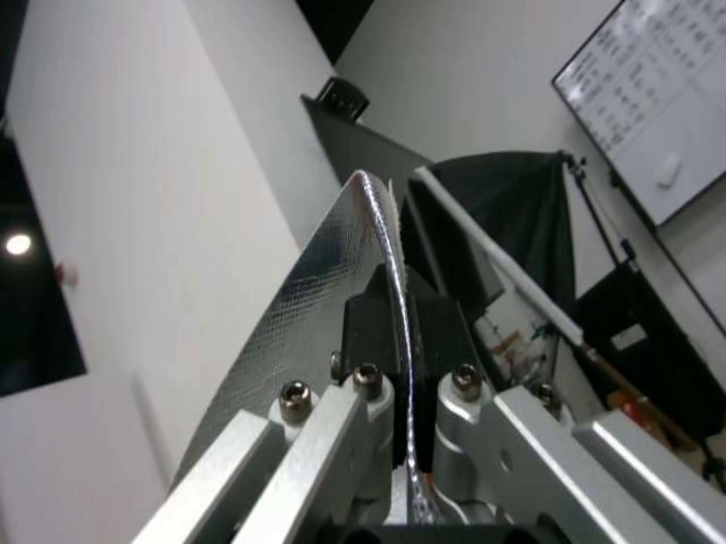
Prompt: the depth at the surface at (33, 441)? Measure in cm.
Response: 109.1 centimeters

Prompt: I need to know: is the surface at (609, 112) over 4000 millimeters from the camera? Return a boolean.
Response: false

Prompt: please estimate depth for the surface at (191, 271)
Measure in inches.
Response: 49.6 inches

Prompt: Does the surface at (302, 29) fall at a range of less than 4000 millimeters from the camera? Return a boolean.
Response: true

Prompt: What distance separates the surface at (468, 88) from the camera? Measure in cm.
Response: 264.2 centimeters

